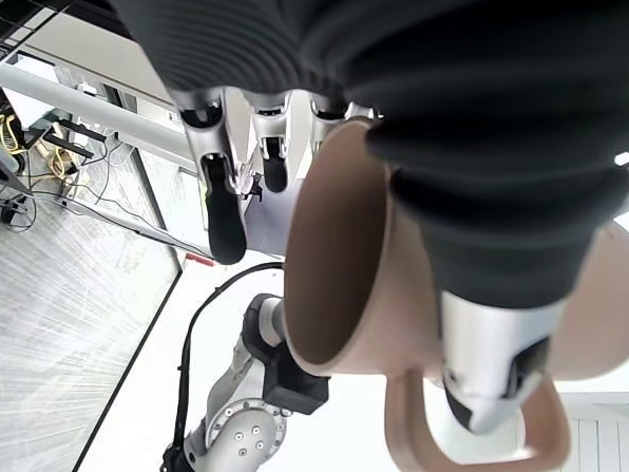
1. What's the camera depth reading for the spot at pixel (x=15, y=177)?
The depth at the spot at pixel (x=15, y=177) is 35.7 cm.
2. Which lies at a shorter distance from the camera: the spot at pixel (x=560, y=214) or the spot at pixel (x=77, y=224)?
Checking the spot at pixel (x=560, y=214) against the spot at pixel (x=77, y=224), the one with less depth is the spot at pixel (x=560, y=214).
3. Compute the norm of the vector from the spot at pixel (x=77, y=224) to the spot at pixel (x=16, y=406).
As the crow flies, the spot at pixel (x=77, y=224) to the spot at pixel (x=16, y=406) is 86.5 cm.
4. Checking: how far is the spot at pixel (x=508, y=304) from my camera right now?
The spot at pixel (x=508, y=304) is at a depth of 6.2 cm.
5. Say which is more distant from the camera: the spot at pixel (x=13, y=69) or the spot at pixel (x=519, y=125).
In terms of distance to the camera, between the spot at pixel (x=13, y=69) and the spot at pixel (x=519, y=125) the larger belongs to the spot at pixel (x=13, y=69).
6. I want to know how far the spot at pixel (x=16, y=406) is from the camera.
The camera sees the spot at pixel (x=16, y=406) at a depth of 144.7 cm.
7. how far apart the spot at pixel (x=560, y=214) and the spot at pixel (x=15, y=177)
The spot at pixel (x=15, y=177) lies at a distance from the spot at pixel (x=560, y=214) of about 47.3 cm.
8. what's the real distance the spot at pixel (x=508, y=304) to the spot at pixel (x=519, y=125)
Going straight from the spot at pixel (x=508, y=304) to the spot at pixel (x=519, y=125) covers 3.5 cm.
